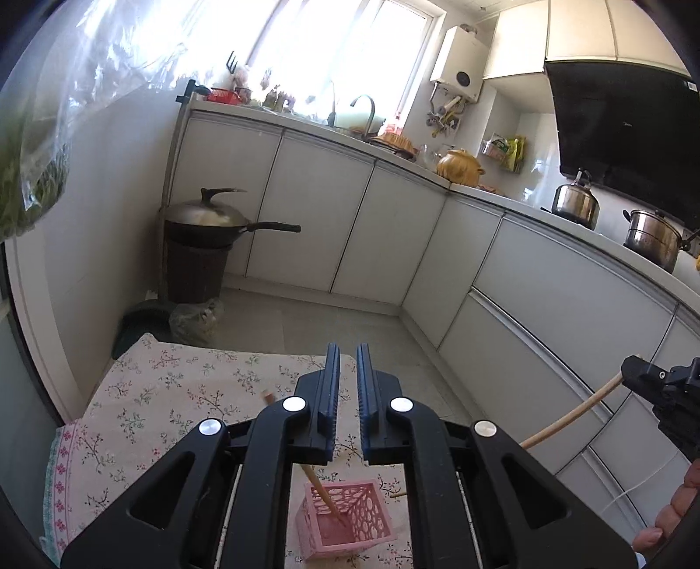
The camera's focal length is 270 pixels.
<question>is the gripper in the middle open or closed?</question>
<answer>It's nearly closed, with just a narrow gap left between the jaw tips.</answer>
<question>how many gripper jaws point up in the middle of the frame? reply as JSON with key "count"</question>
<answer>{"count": 2}</answer>
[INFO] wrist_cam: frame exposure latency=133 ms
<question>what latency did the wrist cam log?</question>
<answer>The wrist cam logged a latency of 133 ms.</answer>
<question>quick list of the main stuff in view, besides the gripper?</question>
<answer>There's a pink basket, wooden sticks, a floral tablecloth, a lidded wok, metal pots, an orange pot, white cabinets and a plastic bag.</answer>
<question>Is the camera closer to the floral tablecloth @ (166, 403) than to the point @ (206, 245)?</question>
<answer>yep</answer>
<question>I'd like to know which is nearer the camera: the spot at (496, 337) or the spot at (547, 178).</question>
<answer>the spot at (496, 337)</answer>
